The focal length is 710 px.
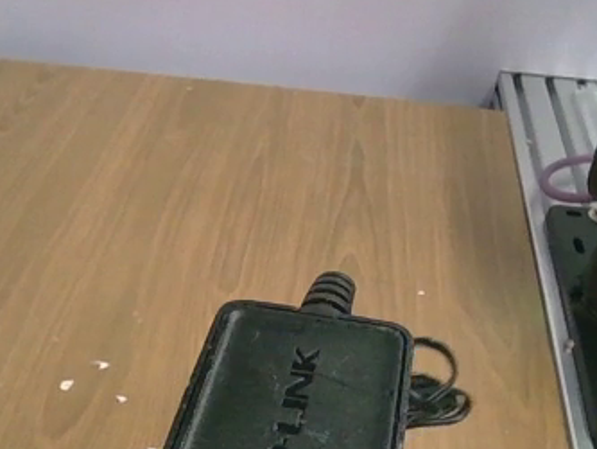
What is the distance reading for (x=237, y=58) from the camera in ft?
2.221

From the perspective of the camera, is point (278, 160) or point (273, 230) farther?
point (278, 160)

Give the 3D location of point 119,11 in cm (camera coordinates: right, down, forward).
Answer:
(-16.5, -19.3, 66.0)

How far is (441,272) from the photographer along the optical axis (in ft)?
1.524

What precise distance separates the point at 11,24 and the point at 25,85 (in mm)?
98

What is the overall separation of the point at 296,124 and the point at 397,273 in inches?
7.44

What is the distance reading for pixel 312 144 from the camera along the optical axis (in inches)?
22.55

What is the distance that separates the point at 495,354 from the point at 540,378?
0.091 ft

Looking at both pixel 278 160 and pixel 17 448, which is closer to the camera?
pixel 17 448

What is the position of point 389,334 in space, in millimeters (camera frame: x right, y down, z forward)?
(12, 14, 89)

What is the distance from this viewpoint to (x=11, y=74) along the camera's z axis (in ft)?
2.067

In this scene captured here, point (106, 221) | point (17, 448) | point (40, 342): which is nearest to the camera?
point (17, 448)

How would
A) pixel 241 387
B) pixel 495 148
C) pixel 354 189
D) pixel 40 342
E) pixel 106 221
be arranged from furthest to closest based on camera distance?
pixel 495 148 > pixel 354 189 > pixel 106 221 > pixel 40 342 > pixel 241 387

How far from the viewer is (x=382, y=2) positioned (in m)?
0.640

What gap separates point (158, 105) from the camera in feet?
1.985

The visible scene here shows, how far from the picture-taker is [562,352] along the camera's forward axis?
1.352 feet

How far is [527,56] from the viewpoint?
0.666m

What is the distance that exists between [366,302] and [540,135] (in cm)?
25.8

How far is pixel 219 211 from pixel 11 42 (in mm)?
336

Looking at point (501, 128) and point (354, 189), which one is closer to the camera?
point (354, 189)

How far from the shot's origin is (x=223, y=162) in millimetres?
545

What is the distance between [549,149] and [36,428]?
443 millimetres

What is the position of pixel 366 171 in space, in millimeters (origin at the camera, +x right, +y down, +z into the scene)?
(52, -39, 548)
